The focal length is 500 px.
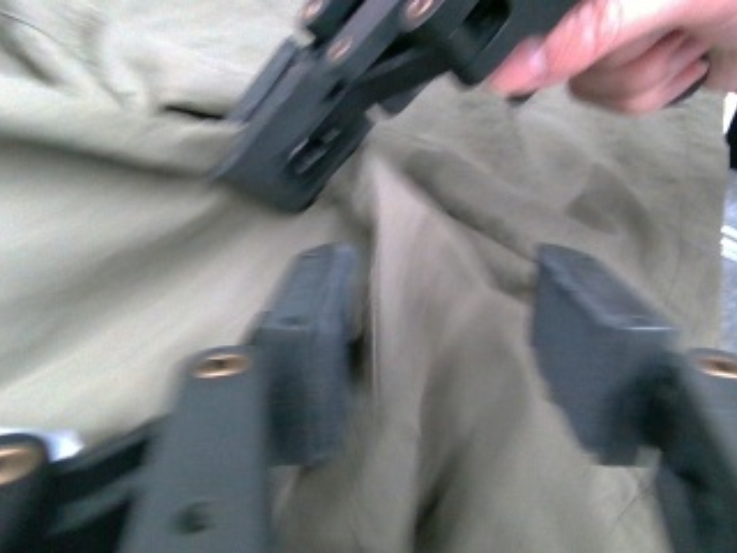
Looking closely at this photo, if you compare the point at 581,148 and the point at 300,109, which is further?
the point at 581,148

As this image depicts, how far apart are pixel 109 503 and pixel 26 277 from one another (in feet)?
0.428

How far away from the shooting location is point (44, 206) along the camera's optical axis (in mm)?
177

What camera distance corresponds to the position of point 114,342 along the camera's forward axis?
0.159 m

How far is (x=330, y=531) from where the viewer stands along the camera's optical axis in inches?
4.63

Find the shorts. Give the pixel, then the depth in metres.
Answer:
(67,243), 0.173 metres

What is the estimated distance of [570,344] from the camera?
0.085 meters

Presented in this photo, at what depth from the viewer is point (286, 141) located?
0.445 feet

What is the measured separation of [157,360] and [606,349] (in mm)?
128

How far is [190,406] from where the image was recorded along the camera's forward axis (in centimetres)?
6.6

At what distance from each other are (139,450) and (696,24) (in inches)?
5.78

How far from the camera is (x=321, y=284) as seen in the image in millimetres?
92

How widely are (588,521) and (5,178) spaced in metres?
0.210

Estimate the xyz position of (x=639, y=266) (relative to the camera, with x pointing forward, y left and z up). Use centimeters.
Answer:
(18.8, -10.6, 0.4)

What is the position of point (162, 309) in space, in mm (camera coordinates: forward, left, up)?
(168, 67, -11)

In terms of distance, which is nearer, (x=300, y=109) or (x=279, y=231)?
(x=300, y=109)

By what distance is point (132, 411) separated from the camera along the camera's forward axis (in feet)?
0.457
